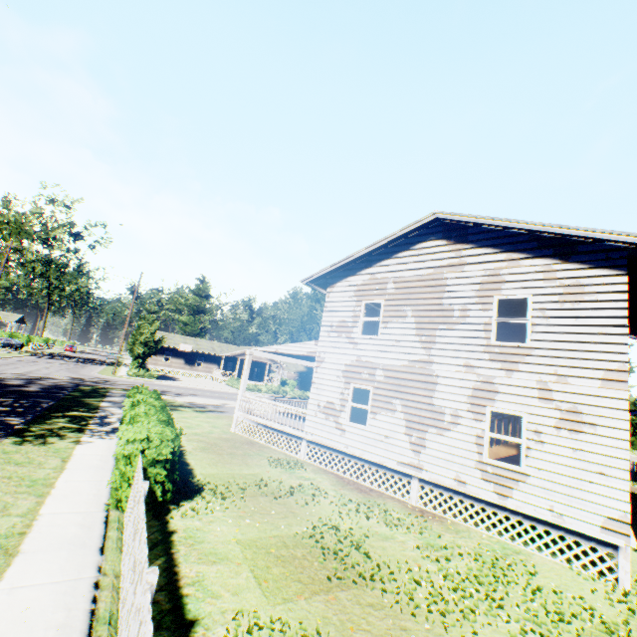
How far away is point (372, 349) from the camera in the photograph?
500 inches

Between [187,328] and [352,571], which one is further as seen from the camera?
[187,328]

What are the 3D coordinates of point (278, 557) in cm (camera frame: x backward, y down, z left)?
(-620, 466, 78)

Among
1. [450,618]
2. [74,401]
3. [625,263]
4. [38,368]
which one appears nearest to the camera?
[450,618]

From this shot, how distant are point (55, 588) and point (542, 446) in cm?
1062

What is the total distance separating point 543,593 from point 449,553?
1.82 meters

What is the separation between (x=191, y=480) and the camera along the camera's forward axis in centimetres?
918

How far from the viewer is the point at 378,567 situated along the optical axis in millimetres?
6406

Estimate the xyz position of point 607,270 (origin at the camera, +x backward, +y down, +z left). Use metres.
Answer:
(-8.67, -1.31, -7.87)

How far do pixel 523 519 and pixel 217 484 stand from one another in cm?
856

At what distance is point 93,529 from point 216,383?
44852mm

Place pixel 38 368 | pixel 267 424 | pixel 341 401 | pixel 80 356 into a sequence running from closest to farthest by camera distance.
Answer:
pixel 341 401
pixel 267 424
pixel 38 368
pixel 80 356

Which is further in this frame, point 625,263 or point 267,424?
point 267,424

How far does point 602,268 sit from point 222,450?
14.2 metres

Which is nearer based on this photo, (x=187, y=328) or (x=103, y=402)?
(x=103, y=402)

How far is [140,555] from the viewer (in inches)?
150

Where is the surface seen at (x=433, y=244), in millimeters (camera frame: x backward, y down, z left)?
(-12133, -2825, -4379)

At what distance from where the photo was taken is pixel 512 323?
15.6m

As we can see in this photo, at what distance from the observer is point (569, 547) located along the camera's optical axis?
8984 millimetres

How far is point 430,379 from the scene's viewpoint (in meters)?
11.0

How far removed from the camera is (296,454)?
563 inches

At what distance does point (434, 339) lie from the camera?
1123cm

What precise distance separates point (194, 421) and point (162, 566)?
13.3 m
